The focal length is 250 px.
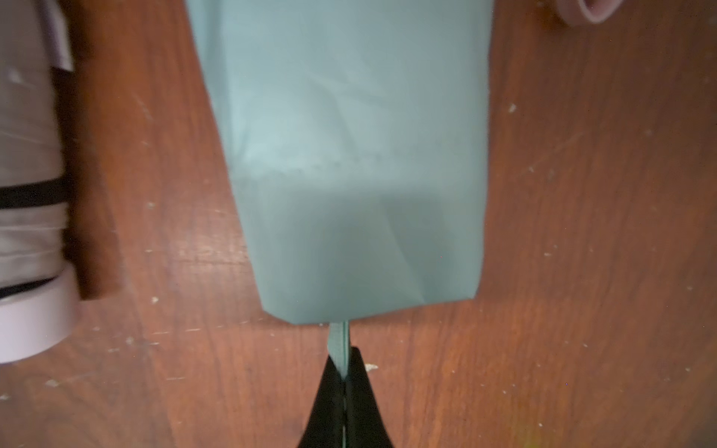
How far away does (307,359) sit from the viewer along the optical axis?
0.388 ft

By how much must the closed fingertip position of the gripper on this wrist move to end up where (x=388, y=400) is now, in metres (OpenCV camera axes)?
(0.019, 0.035, 0.034)

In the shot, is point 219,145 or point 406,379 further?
point 406,379

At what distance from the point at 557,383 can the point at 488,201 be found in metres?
0.110

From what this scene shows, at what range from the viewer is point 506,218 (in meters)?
0.101

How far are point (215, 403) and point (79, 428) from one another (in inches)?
2.73

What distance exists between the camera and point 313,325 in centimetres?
11.3

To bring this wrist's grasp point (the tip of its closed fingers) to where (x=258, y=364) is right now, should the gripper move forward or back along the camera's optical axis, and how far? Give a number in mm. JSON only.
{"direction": "forward", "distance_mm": 23}

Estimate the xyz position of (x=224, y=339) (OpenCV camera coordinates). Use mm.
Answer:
(-56, 50, 113)

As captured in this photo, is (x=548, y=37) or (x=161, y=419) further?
(x=161, y=419)

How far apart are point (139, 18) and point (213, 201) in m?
0.054

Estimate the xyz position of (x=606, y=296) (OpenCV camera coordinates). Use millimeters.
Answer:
(120, 32, 117)

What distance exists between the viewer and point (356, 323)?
0.113m

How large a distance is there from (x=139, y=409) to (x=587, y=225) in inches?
8.70

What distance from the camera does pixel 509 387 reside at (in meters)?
0.132

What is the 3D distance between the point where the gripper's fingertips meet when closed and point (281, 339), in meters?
0.037

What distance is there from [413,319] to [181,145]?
112 millimetres

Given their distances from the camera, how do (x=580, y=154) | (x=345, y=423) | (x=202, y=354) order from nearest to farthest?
(x=345, y=423)
(x=580, y=154)
(x=202, y=354)

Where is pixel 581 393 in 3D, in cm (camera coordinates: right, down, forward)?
(12.7, 8.8, 13.7)

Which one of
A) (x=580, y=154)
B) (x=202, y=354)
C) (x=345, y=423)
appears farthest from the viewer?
(x=202, y=354)

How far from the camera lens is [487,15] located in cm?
7.6

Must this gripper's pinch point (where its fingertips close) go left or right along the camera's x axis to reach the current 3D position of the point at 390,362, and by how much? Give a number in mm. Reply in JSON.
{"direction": "right", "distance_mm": 19}

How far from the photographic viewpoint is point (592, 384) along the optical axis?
135 millimetres

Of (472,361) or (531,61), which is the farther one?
(472,361)

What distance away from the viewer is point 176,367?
0.117 m

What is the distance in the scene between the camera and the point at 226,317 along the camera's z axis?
109 mm

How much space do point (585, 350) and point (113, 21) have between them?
228mm
